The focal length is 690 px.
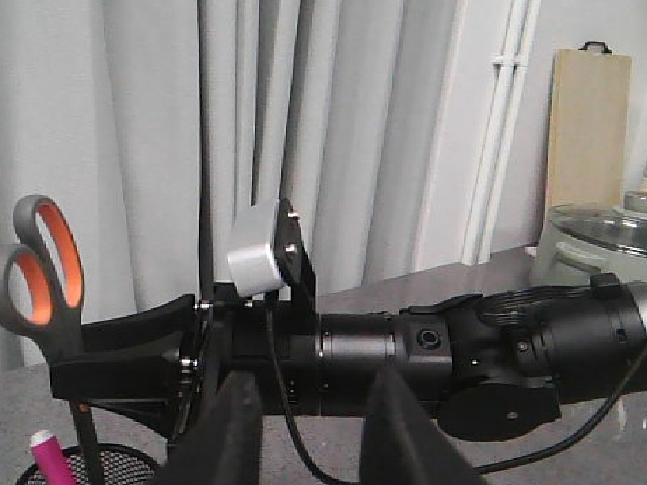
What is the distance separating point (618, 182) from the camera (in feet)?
4.659

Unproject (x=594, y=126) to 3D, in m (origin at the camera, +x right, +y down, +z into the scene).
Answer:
(0.522, -0.223, 1.339)

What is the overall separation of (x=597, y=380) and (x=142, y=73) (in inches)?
22.64

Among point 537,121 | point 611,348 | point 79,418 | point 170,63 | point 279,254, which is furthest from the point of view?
point 537,121

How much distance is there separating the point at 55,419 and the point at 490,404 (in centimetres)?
44.1

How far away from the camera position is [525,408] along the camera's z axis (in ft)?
1.163

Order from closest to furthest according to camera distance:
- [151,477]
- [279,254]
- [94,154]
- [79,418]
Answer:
[151,477], [279,254], [79,418], [94,154]

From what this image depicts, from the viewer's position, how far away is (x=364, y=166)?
0.977 meters

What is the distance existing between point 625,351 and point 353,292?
69.1cm

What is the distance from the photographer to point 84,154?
676 millimetres

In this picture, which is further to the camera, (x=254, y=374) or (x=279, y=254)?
(x=254, y=374)

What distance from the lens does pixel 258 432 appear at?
0.109m

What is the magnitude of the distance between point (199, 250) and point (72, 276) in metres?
0.512

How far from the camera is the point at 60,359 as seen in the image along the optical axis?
35.1 centimetres

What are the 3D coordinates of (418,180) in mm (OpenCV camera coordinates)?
(148, -98, 1082)

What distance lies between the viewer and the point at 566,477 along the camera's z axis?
0.663m

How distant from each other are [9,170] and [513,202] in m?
0.909

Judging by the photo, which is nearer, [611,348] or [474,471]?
[474,471]

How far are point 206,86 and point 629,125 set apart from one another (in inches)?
41.16

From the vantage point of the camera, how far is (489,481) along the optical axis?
0.082 meters

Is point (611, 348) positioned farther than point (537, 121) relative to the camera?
No

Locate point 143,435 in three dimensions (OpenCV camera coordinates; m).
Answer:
(-0.163, 0.174, 0.632)

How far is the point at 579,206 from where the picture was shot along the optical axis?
3.626 ft
